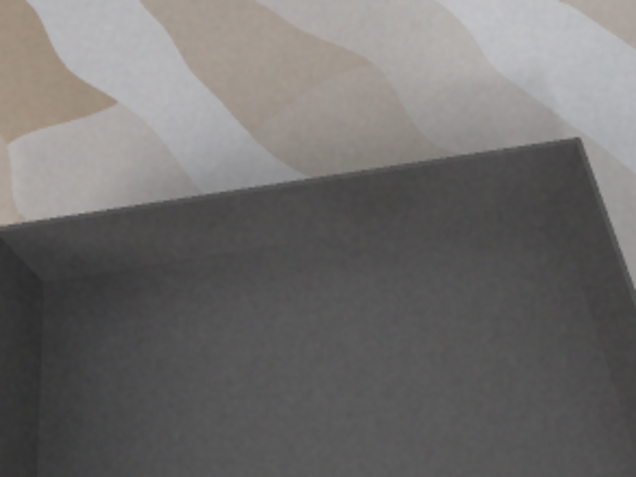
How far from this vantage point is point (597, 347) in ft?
0.937

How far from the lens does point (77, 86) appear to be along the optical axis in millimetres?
360

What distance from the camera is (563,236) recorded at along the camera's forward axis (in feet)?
1.004

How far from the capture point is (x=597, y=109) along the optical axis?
0.334 meters

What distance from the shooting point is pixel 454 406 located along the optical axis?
281mm

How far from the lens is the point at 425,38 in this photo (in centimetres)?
35.8

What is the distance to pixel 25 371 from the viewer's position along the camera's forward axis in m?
0.285

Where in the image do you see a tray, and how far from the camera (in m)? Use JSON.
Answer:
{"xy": [336, 395], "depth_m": 0.286}
